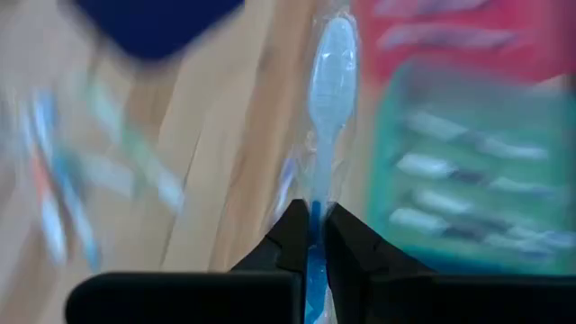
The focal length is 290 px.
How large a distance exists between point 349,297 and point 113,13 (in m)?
0.404

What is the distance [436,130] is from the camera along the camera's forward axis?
0.339 m

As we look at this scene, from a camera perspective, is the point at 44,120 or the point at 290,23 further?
the point at 290,23

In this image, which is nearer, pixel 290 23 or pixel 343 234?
pixel 343 234

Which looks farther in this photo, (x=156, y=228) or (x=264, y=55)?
(x=264, y=55)

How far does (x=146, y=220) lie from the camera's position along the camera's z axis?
290 mm

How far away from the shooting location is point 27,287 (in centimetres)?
26.5

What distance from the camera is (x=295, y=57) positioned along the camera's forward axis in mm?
352

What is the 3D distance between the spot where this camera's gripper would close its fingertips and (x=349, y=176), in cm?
21.9

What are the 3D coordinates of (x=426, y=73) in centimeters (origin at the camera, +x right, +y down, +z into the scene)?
(17.0, -11.0, 35.7)

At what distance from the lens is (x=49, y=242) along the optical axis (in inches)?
10.85

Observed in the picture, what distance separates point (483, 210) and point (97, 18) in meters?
0.492

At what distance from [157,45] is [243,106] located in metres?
0.124

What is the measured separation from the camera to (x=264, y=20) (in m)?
0.361

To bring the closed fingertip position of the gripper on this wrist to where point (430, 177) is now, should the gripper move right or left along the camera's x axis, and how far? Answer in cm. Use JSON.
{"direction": "right", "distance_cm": 14.9}

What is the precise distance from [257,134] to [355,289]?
268mm

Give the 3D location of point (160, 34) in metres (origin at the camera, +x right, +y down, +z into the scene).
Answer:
(-0.149, -0.150, 0.339)

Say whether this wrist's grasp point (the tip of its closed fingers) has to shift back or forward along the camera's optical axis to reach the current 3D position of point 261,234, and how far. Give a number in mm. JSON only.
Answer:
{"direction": "forward", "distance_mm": 188}

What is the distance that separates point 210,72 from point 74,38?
16.0 centimetres

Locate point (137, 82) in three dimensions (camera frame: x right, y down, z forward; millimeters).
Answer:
(-169, -90, 325)

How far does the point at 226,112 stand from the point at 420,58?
9.77 inches

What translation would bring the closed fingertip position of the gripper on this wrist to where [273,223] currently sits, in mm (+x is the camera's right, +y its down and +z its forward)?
(-26, 44, 191)

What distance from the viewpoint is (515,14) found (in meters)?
0.391

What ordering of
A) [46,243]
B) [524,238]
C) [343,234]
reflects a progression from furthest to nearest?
[524,238], [46,243], [343,234]

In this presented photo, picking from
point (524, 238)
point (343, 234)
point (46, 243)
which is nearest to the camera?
point (343, 234)

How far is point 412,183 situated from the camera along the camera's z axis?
323 millimetres

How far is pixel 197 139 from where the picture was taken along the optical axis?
0.315 m
